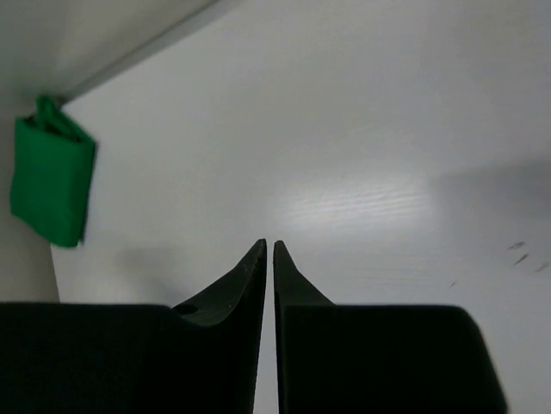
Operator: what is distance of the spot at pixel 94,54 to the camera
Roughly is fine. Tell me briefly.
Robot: I'd say 0.48 m.
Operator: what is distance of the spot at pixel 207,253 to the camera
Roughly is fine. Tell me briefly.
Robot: I'd say 0.45 m.
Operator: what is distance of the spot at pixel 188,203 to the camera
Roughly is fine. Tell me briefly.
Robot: I'd say 0.46 m.
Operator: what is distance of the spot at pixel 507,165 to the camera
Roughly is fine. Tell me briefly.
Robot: I'd say 0.26 m.
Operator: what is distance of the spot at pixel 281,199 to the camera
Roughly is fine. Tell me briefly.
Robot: I'd say 0.38 m.
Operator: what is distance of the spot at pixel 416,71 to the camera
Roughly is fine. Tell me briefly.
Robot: I'd say 0.29 m.
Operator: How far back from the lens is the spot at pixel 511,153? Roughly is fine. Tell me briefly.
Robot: The spot at pixel 511,153 sits about 0.26 m away.
